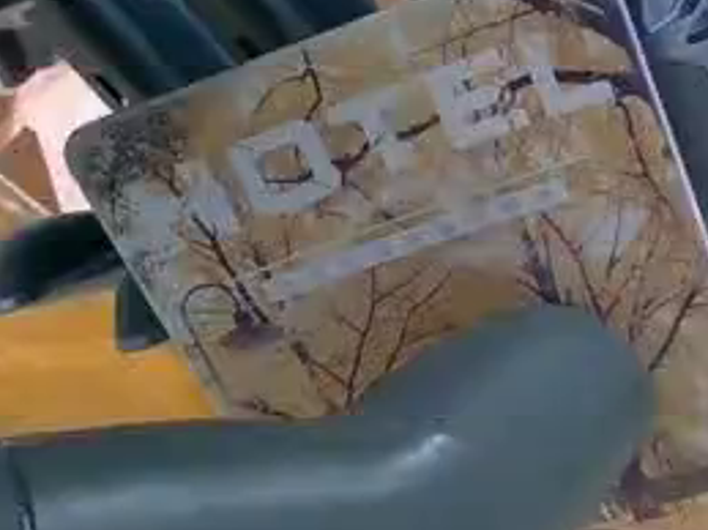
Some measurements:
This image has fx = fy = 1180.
[request] How far does the camera sit from point <187, 225>? No need to be exact.
[reply] Its depth is about 133 millimetres.
[request] Point <296, 301> — depth? No need to be exact.
[reply] The depth is 133 millimetres.
[request] i need the depth for point <200, 176>
No need to be exact.
[reply] It's roughly 130 millimetres from the lens.
[request] Range to point <244, 219>? No need to be exact.
[reply] Close to 131 millimetres.
[request] I want to know how far point <296, 301> is from point <187, 225>. No need to be exact.
[reply] approx 14 millimetres
